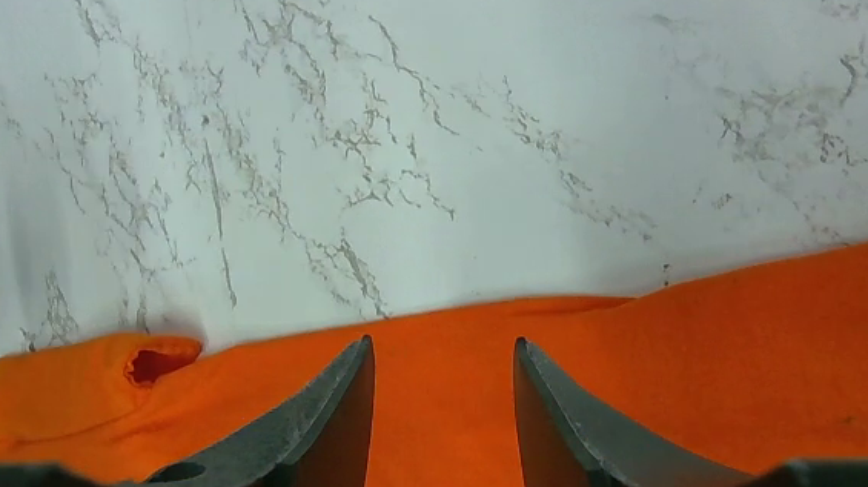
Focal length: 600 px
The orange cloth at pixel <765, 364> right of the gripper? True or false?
True.
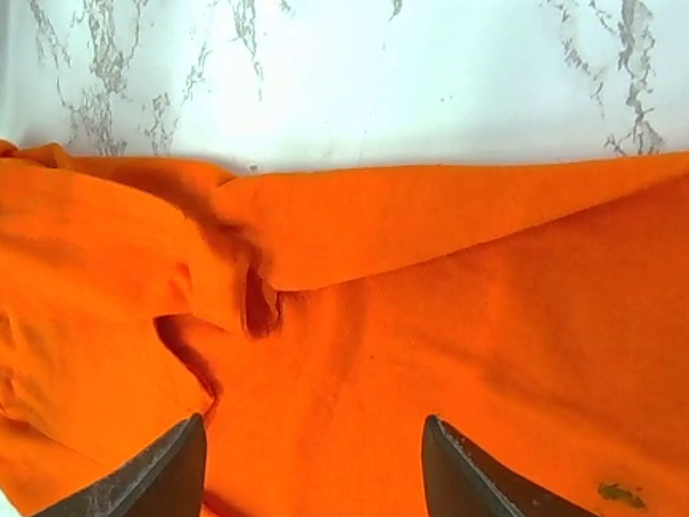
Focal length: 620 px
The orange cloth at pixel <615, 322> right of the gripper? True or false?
True.
